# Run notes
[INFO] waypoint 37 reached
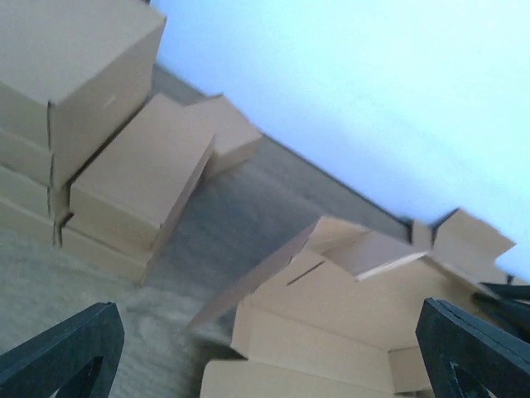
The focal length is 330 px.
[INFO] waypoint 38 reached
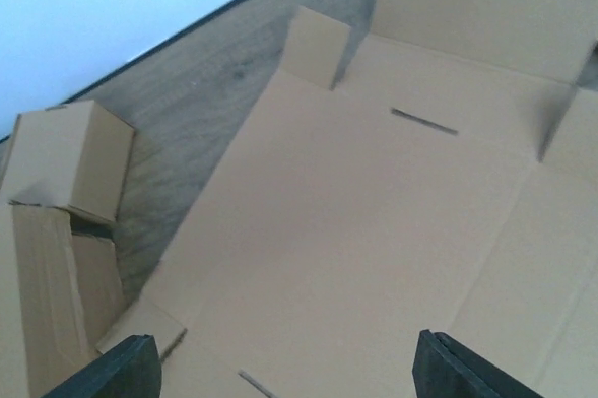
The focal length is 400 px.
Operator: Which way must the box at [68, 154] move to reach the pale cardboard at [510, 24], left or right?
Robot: Right.
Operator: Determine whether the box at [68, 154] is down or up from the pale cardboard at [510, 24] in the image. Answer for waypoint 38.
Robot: Down.
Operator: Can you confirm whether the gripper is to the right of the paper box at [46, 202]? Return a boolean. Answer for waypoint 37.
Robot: True
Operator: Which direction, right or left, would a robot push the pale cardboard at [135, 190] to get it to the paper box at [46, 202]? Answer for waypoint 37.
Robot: Left.
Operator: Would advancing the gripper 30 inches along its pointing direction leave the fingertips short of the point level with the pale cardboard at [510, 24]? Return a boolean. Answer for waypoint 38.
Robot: False
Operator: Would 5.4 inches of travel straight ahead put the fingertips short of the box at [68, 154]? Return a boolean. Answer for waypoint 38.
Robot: True
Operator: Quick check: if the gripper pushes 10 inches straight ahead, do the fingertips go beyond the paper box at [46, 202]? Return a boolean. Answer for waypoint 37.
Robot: True
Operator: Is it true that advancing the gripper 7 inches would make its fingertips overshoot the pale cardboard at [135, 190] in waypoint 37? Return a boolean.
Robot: False
